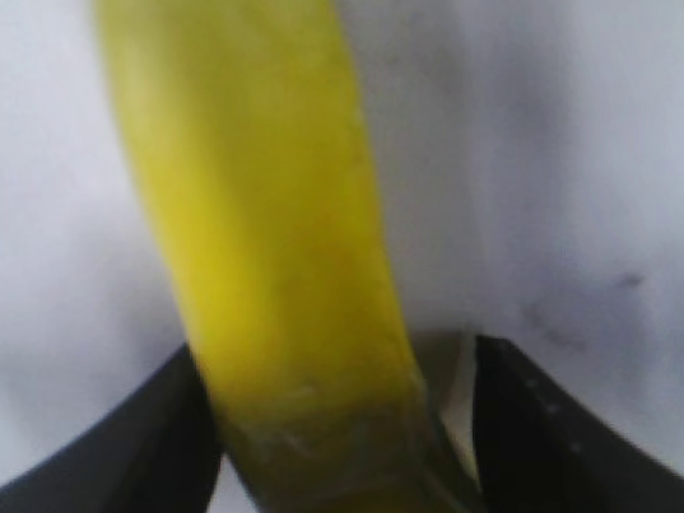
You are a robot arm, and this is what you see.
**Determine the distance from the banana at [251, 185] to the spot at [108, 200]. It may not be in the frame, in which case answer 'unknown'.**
Estimated: 3 cm.

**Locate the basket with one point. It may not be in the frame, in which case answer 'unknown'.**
unknown

